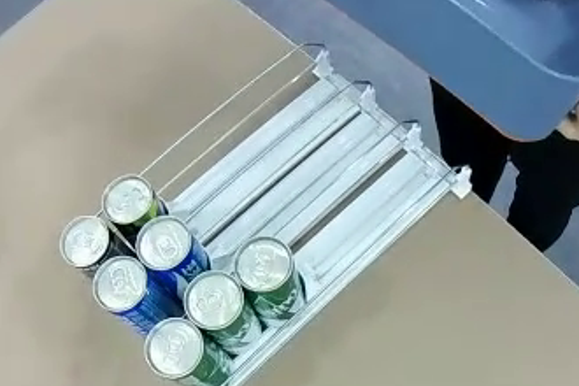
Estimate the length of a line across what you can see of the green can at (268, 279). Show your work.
True span ≈ 4.6 cm
Edge pixels: (246, 291), (294, 267)
Apparent span = √((294 - 246)² + (291 - 267)²) = 54 px
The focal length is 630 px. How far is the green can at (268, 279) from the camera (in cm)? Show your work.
Depth = focal length × true span / apparent span = 630 × 4.6 / 54 = 53.7 cm
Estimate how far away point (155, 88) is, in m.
0.759
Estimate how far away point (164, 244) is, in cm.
54.2
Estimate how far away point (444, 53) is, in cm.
44.8
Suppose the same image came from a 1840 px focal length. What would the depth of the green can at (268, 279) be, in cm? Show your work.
Depth = focal length × true span / apparent span = 1840 × 4.6 / 54 = 156.7 cm
